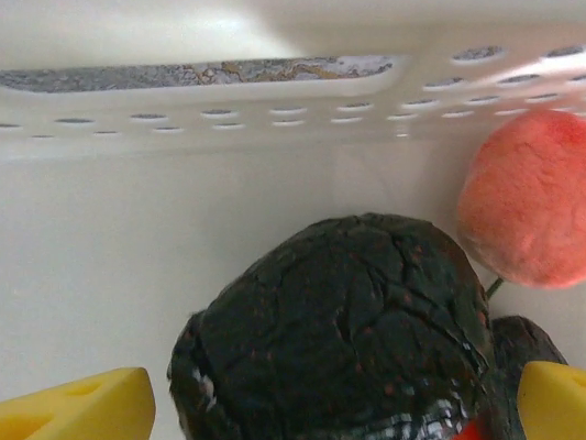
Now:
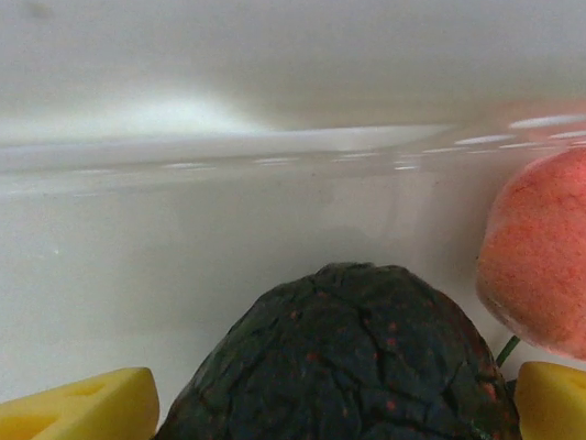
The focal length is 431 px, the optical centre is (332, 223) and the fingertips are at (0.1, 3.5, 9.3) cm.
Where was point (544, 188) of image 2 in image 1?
[506, 141]
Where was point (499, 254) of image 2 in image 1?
[471, 197]
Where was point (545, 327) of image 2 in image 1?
[508, 252]
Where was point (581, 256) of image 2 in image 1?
[532, 190]
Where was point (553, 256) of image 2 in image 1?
[511, 192]
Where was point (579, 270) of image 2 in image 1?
[531, 200]
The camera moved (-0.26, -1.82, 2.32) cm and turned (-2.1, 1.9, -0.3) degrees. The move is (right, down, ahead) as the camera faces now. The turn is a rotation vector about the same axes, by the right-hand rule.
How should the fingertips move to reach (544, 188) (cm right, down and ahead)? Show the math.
Match in image 1: (506, 141)
Lens distortion: small
With the camera's turn undone = (506, 141) rotated by (2.1, -1.9, 0.3) degrees = (491, 127)
Disparity in y = 127 - 188 = -61 px
Pixels from centre = 127 - 223 = -96 px
Depth = (focal length * move down - pixels from centre * move ahead) / disparity = (431 * (-1.82) - (-96) * 2.32) / (-61) = (-784.42 - (-222.72)) / (-61) = -561.7 / (-61) = 9.2 cm
Right of the camera = (x - centre x) * depth / focal length = (544 - 332) * 9.2 / 431 = 4.5 cm
Down from the camera = (y - centre y) * depth / focal length = (188 - 223) * 9.2 / 431 = -0.7 cm
Offset = (right, down, depth) - fingertips = (4.5, -0.7, 9.2) - (0.1, 3.5, 9.3) = (4.4, -4.2, -0.1) cm
Would closing now pinch that exact spot? no
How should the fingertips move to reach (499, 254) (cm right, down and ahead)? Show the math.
Match in image 1: (471, 197)
Lens distortion: small
With the camera's turn undone = (471, 197) rotated by (2.1, -1.9, 0.3) degrees = (456, 182)
Disparity in y = 182 - 254 = -72 px
Pixels from centre = 182 - 223 = -41 px
Depth = (focal length * move down - pixels from centre * move ahead) / disparity = (431 * (-1.82) - (-41) * 2.32) / (-72) = (-784.42 - (-95.12)) / (-72) = -689.3 / (-72) = 9.6 cm
Right of the camera = (x - centre x) * depth / focal length = (499 - 332) * 9.6 / 431 = 3.7 cm
Down from the camera = (y - centre y) * depth / focal length = (254 - 223) * 9.6 / 431 = 0.7 cm
Offset = (right, down, depth) - fingertips = (3.7, 0.7, 9.6) - (0.1, 3.5, 9.3) = (3.6, -2.8, 0.3) cm
Would closing now pinch that exact spot? no
